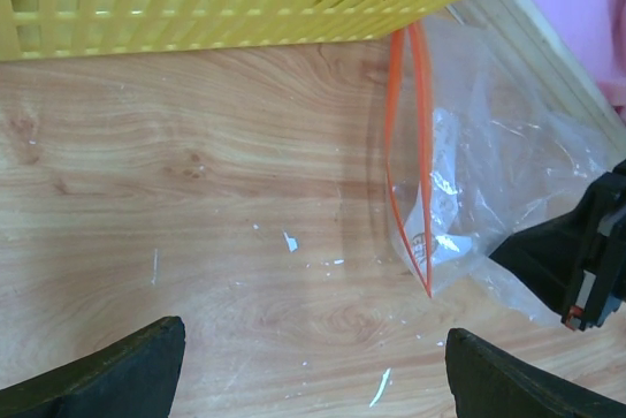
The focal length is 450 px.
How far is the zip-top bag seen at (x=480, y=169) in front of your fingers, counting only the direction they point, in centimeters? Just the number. 25.7
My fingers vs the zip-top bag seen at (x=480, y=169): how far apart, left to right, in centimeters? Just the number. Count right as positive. 14.6
